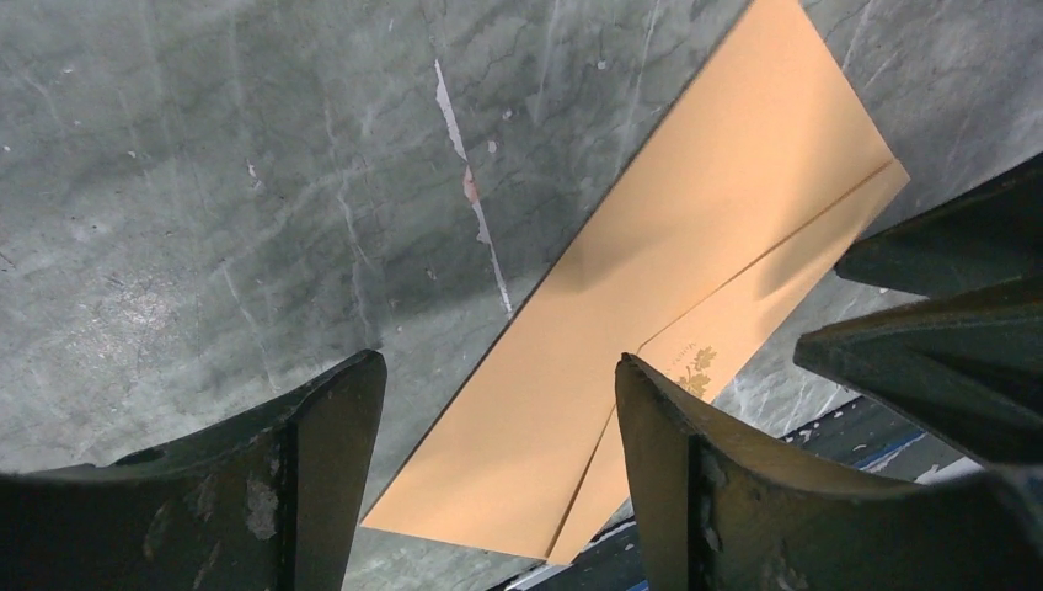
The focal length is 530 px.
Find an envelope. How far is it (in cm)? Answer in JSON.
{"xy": [765, 172], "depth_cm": 17.9}
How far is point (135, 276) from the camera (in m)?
0.12
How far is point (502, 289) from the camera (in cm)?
16.5
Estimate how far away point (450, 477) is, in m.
0.20
